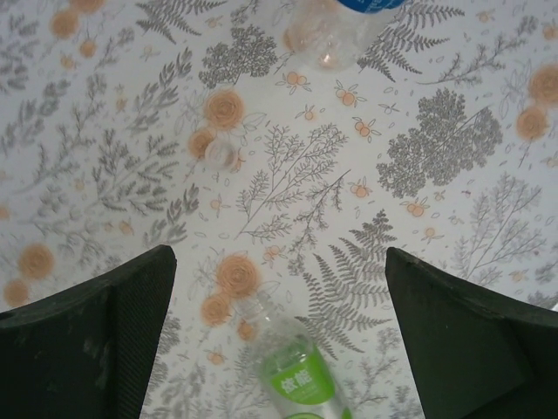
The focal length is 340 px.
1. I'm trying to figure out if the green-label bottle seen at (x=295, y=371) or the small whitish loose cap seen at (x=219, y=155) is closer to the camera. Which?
green-label bottle
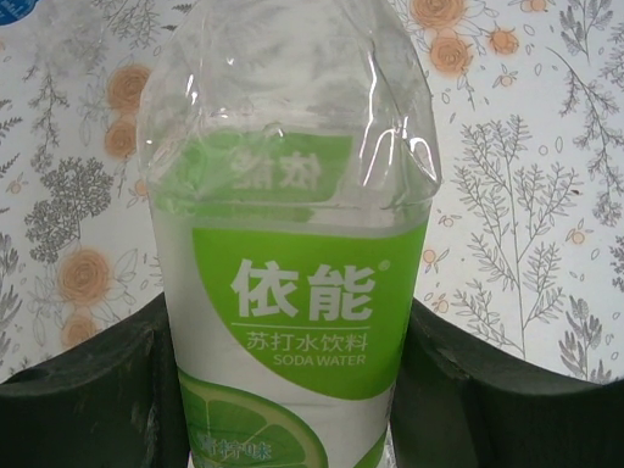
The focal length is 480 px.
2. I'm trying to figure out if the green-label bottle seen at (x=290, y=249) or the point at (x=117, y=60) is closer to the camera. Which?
green-label bottle seen at (x=290, y=249)
